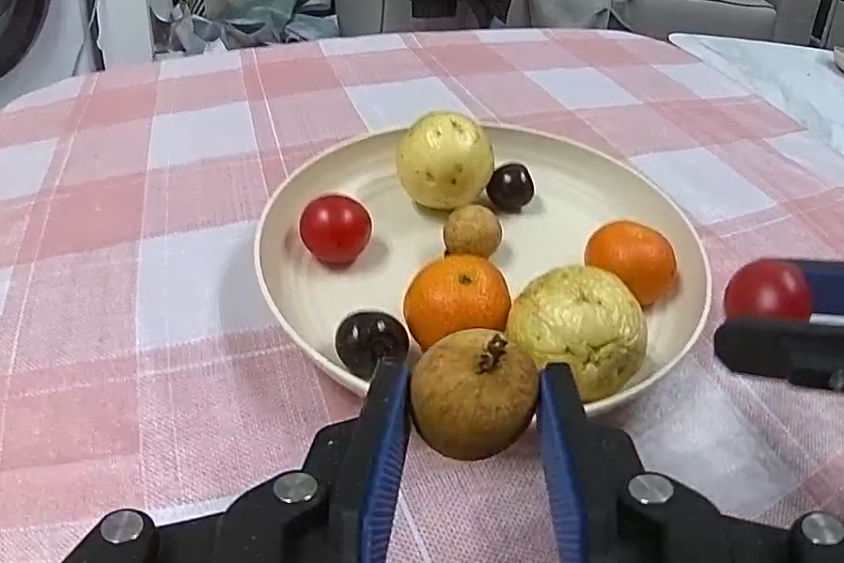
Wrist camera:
narrower than 52 mm, the small brown fruit located at 476,383?
yes
How wide should I open the fingers to get around the red tomato located at 335,221?
31 mm
Taking depth into account, what's the distance between the red tomato located at 335,221 and the cream plate located at 585,187?
140 mm
What depth does the camera see the small brown fruit located at 476,383 at?
107 mm
In terms of depth, which comes first from the camera: the washing machine or the red tomato located at 335,221?
the red tomato
